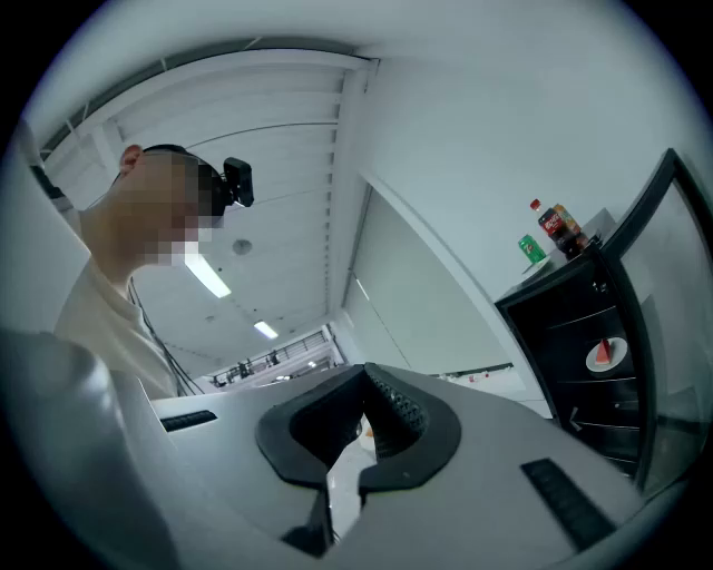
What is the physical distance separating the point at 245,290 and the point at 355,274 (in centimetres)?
187.6

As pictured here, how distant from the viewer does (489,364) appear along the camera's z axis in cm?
112.8

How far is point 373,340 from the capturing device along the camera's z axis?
122.92 inches

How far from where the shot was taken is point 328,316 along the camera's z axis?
4833 millimetres

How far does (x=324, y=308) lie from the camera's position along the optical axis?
4.56 metres

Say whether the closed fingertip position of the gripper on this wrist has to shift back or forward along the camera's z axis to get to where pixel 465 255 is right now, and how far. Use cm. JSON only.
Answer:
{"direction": "forward", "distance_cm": 78.9}

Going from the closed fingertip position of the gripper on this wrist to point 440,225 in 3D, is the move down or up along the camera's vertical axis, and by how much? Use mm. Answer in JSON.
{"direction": "up", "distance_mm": 423}

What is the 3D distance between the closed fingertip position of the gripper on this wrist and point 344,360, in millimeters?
5921

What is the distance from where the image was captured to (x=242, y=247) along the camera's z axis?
1.45 meters

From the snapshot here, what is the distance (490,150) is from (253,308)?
3.77 m

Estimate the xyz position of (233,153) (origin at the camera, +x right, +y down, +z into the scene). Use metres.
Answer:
(-1.129, -1.135, 1.007)

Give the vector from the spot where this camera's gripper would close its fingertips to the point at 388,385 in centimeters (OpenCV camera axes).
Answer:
(2.0, 0.1, -2.6)

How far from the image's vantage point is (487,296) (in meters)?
0.84

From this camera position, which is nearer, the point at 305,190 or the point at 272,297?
the point at 305,190

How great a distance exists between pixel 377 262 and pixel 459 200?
141.9cm

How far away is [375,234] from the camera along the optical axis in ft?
6.46

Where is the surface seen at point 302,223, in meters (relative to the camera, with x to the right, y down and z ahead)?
(-0.827, -0.819, 2.098)

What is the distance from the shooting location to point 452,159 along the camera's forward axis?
72.2cm

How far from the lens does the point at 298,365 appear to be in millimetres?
5216

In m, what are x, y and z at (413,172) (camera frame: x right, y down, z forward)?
(0.329, -0.751, 0.978)

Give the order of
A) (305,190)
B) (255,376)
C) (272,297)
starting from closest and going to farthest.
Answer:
1. (305,190)
2. (272,297)
3. (255,376)

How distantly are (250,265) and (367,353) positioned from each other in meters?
2.98

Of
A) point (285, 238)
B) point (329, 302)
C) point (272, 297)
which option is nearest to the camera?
point (285, 238)

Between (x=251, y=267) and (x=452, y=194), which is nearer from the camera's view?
(x=452, y=194)

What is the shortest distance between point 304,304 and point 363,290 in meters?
1.76

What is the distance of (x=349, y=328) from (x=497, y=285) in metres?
3.75

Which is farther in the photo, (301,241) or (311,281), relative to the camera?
(311,281)
